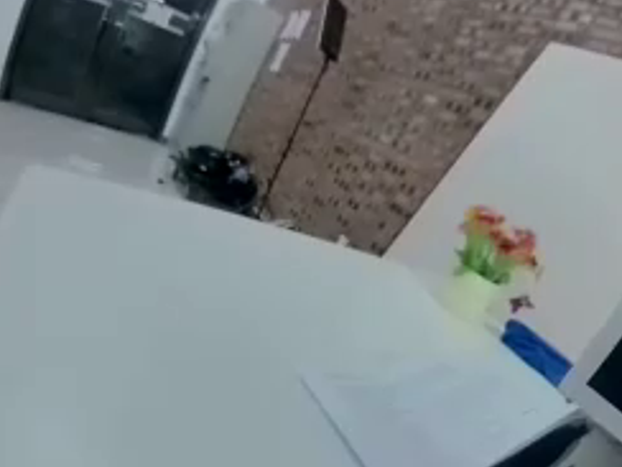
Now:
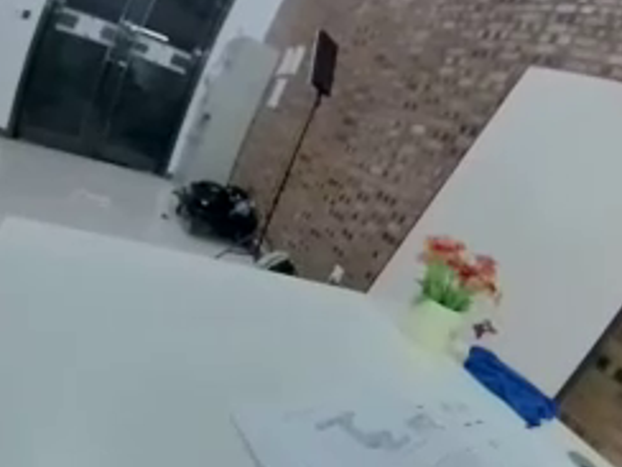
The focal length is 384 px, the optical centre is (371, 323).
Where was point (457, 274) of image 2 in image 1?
[496, 246]
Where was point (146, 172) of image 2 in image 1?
[141, 136]
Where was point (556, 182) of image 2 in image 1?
[576, 160]
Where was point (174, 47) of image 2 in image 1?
[173, 8]
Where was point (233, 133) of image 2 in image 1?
[232, 98]
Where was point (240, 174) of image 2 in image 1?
[239, 140]
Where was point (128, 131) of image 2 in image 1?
[123, 94]
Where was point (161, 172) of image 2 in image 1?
[157, 136]
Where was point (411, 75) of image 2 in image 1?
[424, 44]
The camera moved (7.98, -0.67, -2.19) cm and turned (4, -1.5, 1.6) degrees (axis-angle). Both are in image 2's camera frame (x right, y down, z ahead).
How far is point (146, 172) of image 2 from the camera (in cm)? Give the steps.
Match in image 1: (141, 136)
Lens distortion: too large to triangulate
Depth ~ 431.5 cm
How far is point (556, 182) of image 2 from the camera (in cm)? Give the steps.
Match in image 1: (576, 160)
Lens distortion: too large to triangulate
Depth ~ 124.6 cm
